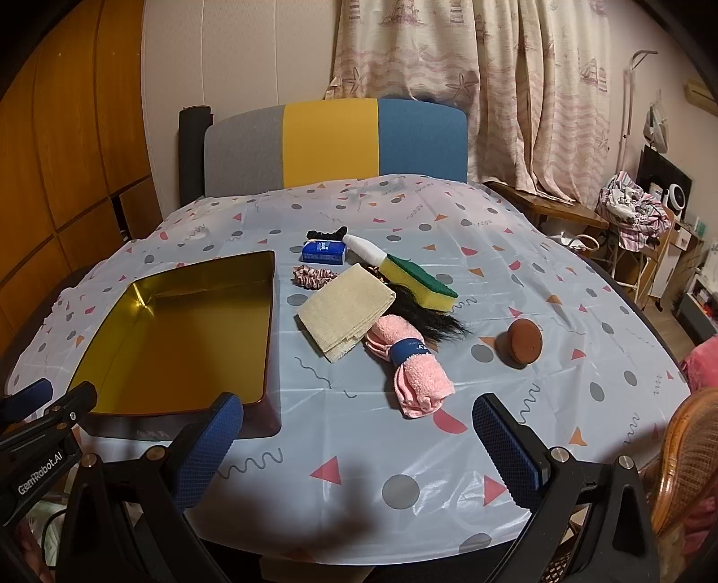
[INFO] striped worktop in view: no
[INFO] the yellow-green sponge camera range: 34.2 cm
[INFO] distance between the spot at column 281, row 435 and the beige folded cloth located at column 346, row 310: 15.6 cm
[INFO] pink scrunchie position in the image: column 314, row 275
[INFO] brown round puff in frame: yes
[INFO] depth at the spot at column 279, row 238: 57.2 cm
[INFO] distance camera to the spot at column 391, row 324: 30.0 cm
